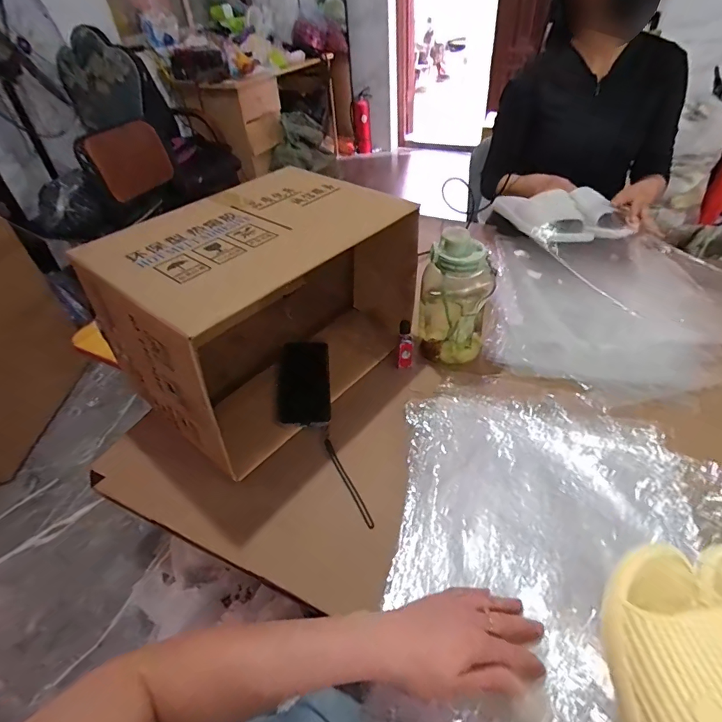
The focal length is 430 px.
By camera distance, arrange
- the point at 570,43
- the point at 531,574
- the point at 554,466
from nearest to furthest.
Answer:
1. the point at 531,574
2. the point at 554,466
3. the point at 570,43

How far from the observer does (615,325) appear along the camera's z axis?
2.574 ft

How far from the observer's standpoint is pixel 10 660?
1.068 metres

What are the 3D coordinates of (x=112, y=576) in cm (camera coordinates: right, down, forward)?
(-68.2, 59.1, 118.4)

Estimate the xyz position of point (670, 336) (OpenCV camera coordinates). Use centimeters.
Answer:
(54.5, -4.3, 75.8)

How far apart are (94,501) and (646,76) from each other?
187.2 centimetres

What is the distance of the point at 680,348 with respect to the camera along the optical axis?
29.03 inches

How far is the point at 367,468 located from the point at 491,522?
18.0cm

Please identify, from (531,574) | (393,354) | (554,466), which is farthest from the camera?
(393,354)

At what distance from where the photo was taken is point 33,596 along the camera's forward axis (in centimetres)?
117.5

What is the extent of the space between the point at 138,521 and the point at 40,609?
300mm

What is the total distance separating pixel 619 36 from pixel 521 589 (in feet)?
3.531

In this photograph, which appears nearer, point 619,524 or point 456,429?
point 619,524

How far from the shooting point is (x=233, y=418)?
0.635 meters

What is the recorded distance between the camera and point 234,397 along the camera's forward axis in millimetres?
649

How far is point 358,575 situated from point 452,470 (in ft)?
0.650

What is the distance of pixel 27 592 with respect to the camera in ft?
3.901

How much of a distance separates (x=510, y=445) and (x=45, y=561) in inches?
54.36

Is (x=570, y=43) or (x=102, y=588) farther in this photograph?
(x=102, y=588)

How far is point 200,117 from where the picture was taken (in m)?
2.388

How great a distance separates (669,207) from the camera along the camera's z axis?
2133mm

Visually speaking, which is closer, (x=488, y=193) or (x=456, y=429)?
(x=456, y=429)

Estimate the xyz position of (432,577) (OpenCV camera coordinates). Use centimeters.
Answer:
(7.8, 23.8, 47.2)
